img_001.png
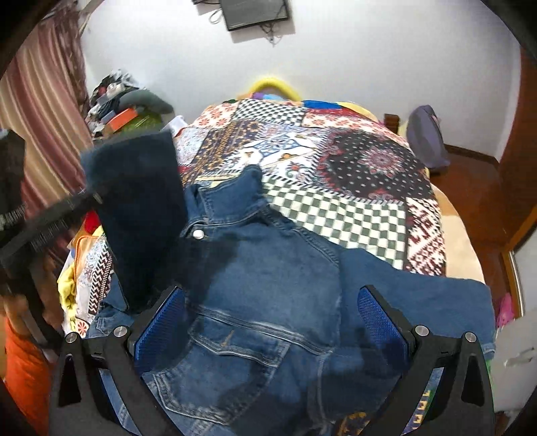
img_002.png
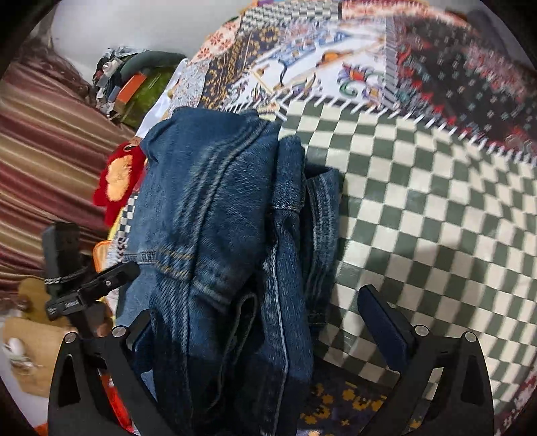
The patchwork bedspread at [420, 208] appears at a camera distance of 105 mm.
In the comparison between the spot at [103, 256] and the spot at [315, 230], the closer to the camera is the spot at [315, 230].
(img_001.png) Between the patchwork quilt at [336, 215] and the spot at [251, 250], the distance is 143 mm.
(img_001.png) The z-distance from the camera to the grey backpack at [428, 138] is 952 mm.
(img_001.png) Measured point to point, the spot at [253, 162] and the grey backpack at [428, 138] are 1272 mm apart.
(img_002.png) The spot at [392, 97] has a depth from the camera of 121 mm.
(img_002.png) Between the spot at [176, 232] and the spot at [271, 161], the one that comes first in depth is the spot at [176, 232].
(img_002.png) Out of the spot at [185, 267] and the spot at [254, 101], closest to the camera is the spot at [185, 267].
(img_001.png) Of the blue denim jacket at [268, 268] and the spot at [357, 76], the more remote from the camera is the spot at [357, 76].
